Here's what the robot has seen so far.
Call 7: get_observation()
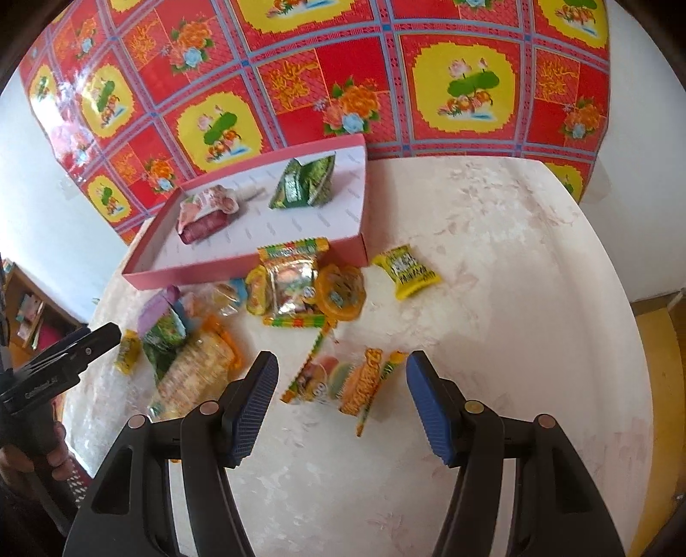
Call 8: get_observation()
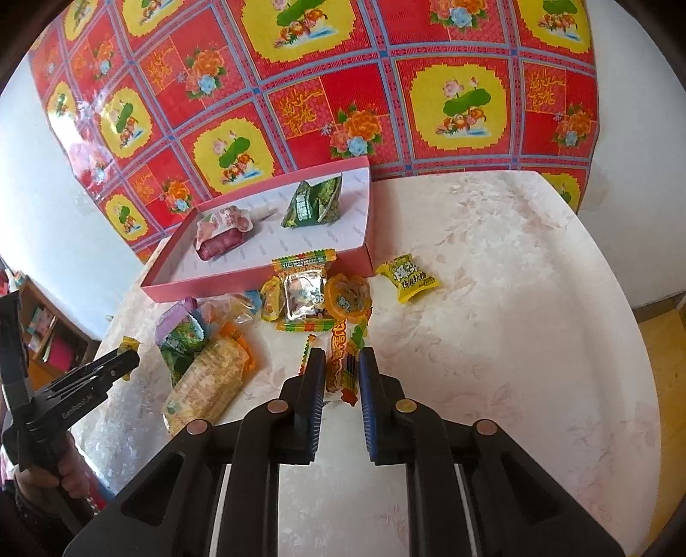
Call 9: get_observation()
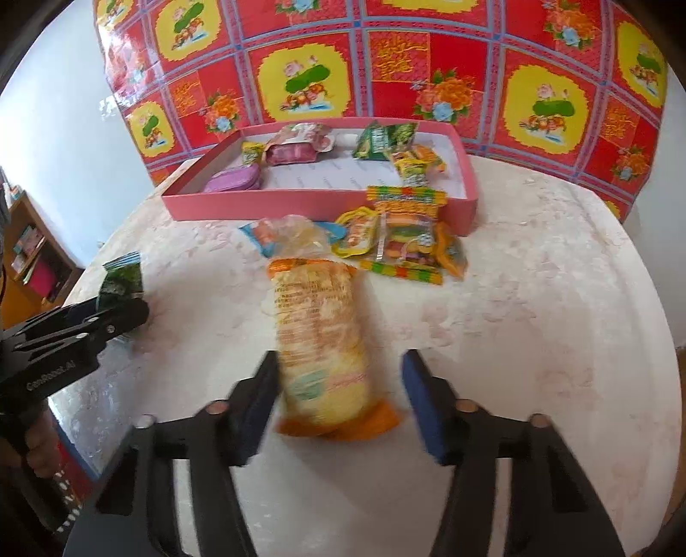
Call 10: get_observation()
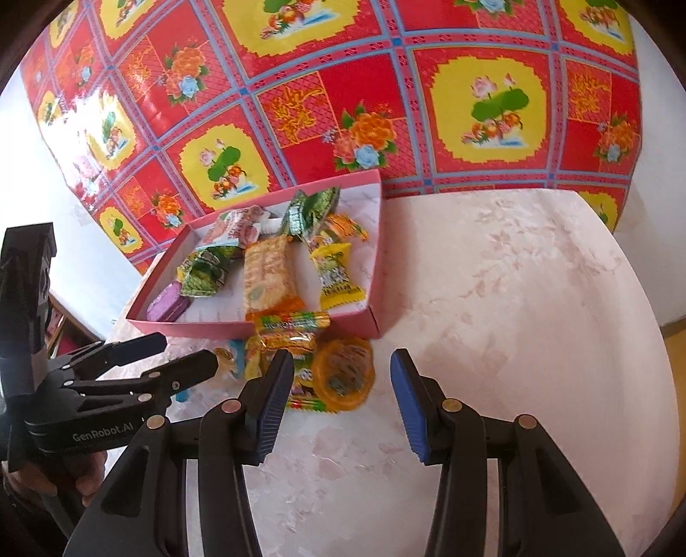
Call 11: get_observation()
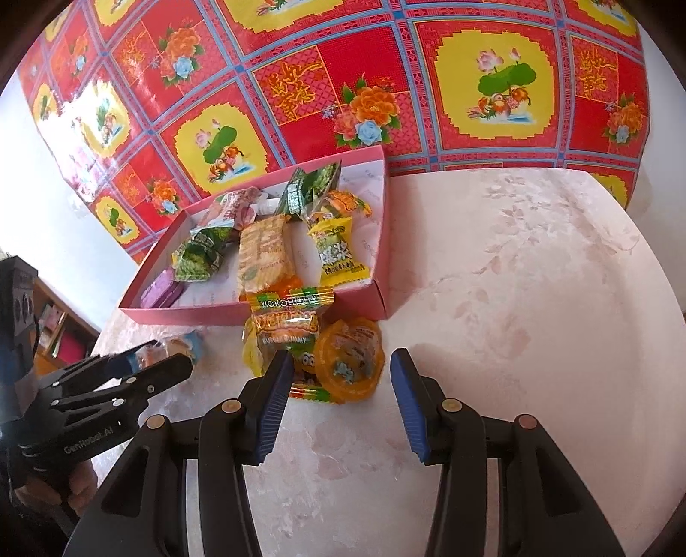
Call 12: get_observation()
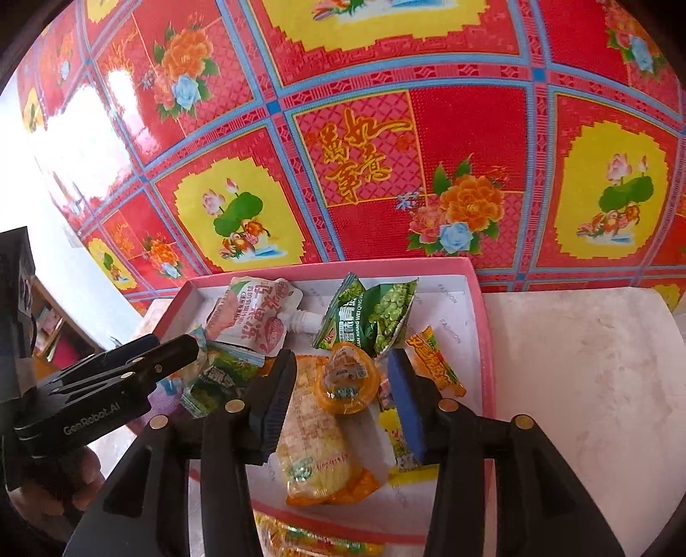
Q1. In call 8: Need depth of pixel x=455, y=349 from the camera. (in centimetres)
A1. Around 15.2 cm.

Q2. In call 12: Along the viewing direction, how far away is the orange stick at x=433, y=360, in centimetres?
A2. Around 13.4 cm.

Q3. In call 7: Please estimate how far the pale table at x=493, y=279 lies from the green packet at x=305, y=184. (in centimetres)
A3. Around 18.2 cm.

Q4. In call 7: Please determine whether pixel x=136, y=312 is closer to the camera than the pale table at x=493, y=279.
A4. No.

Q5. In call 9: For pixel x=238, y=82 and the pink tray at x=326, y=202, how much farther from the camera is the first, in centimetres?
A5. Around 6.9 cm.

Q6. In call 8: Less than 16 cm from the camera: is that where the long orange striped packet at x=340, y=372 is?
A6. Yes.

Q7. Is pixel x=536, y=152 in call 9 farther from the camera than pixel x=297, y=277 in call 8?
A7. Yes.

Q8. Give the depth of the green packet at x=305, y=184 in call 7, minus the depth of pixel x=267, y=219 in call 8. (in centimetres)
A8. -8.0 cm.

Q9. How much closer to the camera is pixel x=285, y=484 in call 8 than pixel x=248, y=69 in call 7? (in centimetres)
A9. 7.2 cm.

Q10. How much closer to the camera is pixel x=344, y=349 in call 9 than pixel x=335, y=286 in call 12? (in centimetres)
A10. 10.2 cm.

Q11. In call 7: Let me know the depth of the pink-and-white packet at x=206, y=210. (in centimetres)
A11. Around 24.7 cm.

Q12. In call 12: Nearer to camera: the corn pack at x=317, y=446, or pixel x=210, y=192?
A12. The corn pack at x=317, y=446.

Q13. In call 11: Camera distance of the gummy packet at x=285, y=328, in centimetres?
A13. Around 12.7 cm.

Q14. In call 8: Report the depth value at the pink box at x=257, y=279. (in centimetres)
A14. Around 21.9 cm.

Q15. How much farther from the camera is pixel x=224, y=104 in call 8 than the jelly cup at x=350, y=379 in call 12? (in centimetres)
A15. 10.5 cm.

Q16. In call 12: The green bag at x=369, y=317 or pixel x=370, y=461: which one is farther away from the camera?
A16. The green bag at x=369, y=317.

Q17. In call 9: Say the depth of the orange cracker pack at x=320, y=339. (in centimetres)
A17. Around 11.5 cm.

